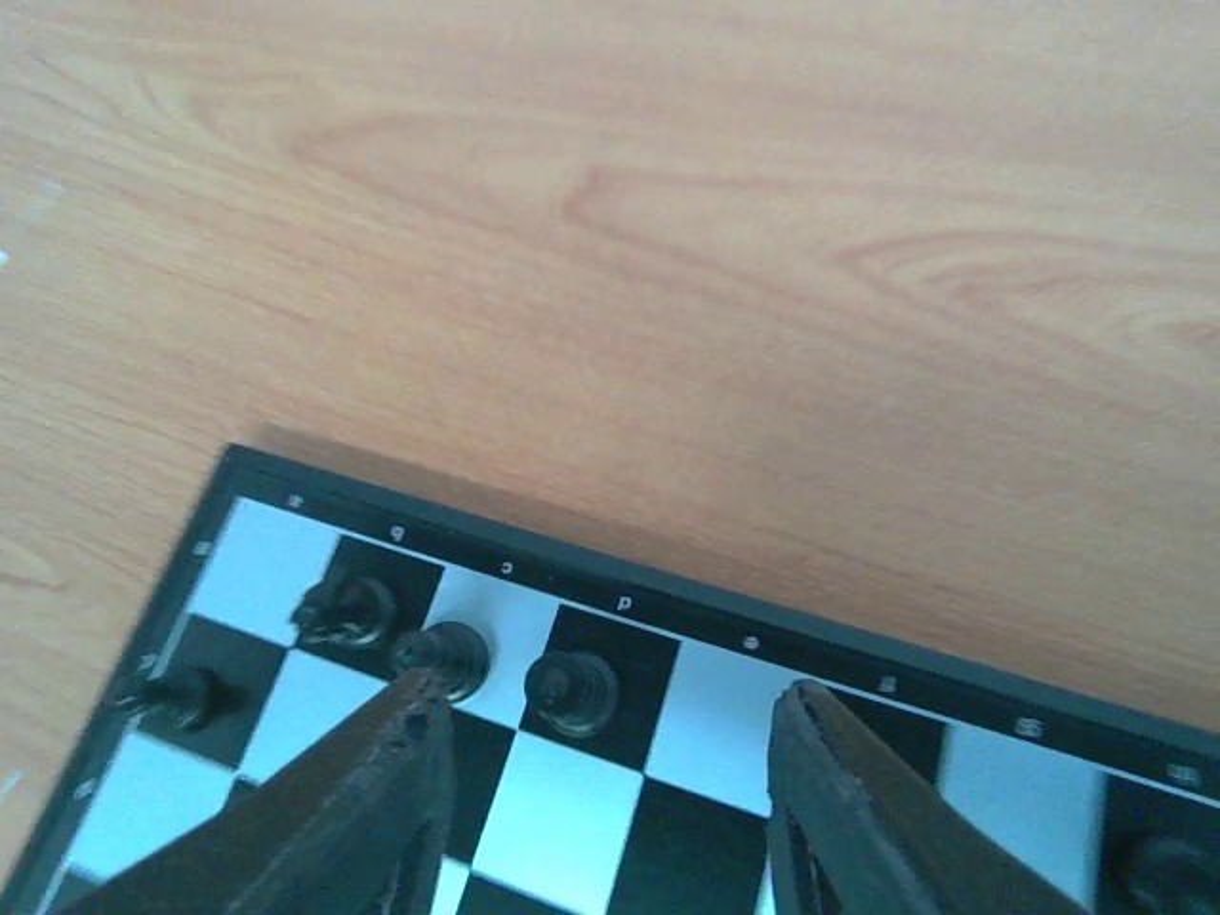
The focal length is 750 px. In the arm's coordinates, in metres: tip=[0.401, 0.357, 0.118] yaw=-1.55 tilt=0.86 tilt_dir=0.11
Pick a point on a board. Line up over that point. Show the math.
Board: pixel (637, 818)
Where the gripper would land: (662, 726)
Offset right in the image ~ -0.006 m
Offset up in the image ~ -0.020 m
Image right, in the arm's axes = (cos(yaw), sin(yaw)) = (cos(-1.55), sin(-1.55)) = (0.021, -1.000)
Image up, in the arm's axes = (-sin(yaw), cos(yaw)) = (1.000, 0.021)
Move = offset right * image right + offset up * image up = -0.006 * (0.021, -1.000) + (-0.020) * (1.000, 0.021) = (-0.020, 0.006) m
Target = tip + move = (0.401, 0.357) + (-0.020, 0.006) = (0.381, 0.363) m
Distance to move = sqrt((-0.020)**2 + 0.006**2) = 0.021 m
Already lined up (within 0.02 m)? 0.021 >= 0.02, so no
